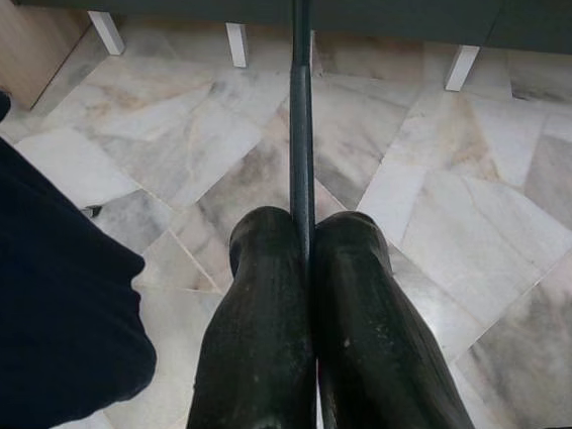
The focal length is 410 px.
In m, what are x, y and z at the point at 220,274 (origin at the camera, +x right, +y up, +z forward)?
(-0.137, -0.127, 0.843)

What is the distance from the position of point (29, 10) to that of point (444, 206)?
44.47 inches

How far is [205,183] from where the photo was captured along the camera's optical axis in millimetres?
944

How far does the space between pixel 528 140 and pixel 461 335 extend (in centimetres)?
50.7

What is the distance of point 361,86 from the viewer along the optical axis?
3.477 ft

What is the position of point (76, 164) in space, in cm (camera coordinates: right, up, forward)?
(-52.1, 12.4, 98.3)

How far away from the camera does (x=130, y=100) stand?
1.068 metres

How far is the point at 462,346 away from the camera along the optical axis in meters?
0.762

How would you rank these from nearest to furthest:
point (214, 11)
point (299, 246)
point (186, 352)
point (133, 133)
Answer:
point (299, 246) < point (186, 352) < point (214, 11) < point (133, 133)

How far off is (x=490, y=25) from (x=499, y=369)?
0.653m

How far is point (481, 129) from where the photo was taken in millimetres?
983

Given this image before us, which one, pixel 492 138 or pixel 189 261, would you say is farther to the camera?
pixel 492 138

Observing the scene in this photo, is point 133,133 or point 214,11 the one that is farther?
point 133,133

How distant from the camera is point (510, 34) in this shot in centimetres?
80.2

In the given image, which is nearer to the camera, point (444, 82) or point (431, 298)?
point (431, 298)

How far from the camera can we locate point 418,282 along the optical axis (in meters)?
0.821

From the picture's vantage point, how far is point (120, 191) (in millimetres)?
942

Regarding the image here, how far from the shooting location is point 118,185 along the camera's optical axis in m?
0.950

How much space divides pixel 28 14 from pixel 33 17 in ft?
0.049

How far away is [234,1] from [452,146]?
591 mm

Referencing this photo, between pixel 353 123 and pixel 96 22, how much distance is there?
2.362ft

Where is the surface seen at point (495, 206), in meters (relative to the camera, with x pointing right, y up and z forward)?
(0.456, 0.017, 0.892)

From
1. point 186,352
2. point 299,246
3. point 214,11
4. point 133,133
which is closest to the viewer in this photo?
point 299,246
